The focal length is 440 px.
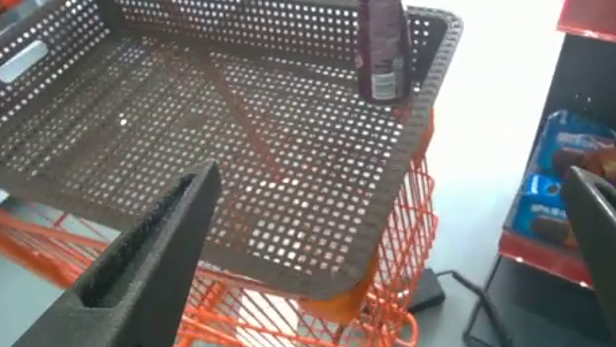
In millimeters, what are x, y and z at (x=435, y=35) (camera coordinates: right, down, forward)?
(141, -150, 480)

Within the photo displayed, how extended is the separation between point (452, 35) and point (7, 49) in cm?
50.9

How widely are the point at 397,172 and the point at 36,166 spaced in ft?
1.280

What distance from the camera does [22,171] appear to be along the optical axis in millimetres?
500

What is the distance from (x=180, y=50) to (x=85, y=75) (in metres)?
0.122

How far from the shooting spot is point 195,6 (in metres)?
0.593

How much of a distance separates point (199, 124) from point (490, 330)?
75.3 centimetres

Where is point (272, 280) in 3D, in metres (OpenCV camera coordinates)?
(-0.023, 0.075, 0.312)

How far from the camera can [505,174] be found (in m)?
1.252

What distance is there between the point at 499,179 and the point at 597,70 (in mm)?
629

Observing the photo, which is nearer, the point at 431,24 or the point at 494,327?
the point at 431,24

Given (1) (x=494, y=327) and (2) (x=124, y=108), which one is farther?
(1) (x=494, y=327)

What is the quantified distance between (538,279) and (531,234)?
0.388 m

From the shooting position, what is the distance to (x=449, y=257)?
1119mm

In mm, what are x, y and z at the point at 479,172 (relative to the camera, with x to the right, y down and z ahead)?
(514, -3, 1273)

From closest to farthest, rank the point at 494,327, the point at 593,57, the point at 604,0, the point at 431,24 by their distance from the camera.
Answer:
the point at 604,0, the point at 431,24, the point at 593,57, the point at 494,327

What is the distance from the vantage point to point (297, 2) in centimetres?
53.4

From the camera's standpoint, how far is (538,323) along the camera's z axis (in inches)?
34.91

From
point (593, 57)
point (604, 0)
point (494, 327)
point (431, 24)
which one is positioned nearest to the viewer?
point (604, 0)

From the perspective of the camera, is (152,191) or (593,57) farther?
(593,57)

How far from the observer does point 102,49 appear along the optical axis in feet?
2.112

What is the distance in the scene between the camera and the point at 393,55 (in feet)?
1.464

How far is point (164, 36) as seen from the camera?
0.638 meters
